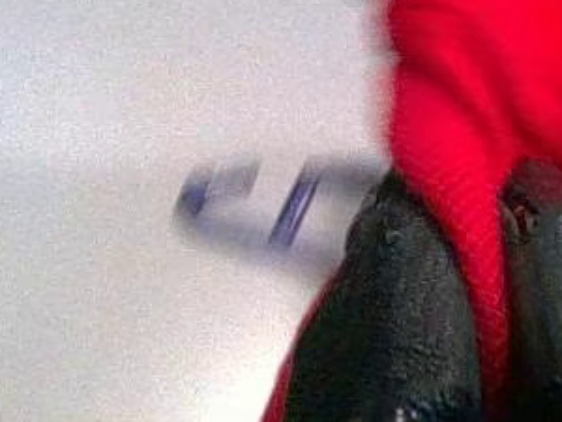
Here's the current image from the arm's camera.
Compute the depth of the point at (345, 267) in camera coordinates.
0.067 metres
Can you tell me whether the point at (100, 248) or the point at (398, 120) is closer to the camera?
the point at (398, 120)
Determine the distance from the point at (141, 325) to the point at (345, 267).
0.156 metres
